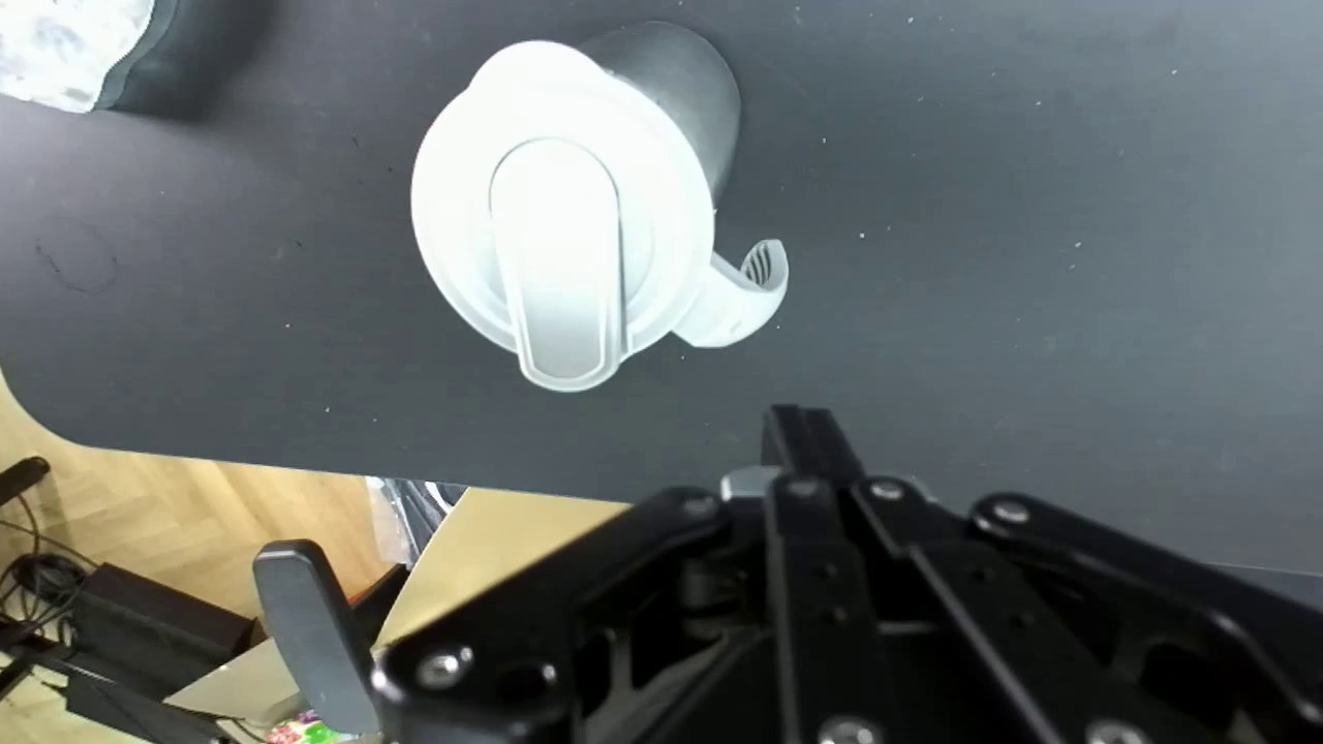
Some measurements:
A gripper closing on the white lid at (562, 199) needs an opening of about 8.8 cm.
The Euclidean distance from the white lid at (562, 199) to the white handle at (741, 296) measures 6.8 cm.
The photo places the white lid at (562, 199) at a depth of 20.7 cm.
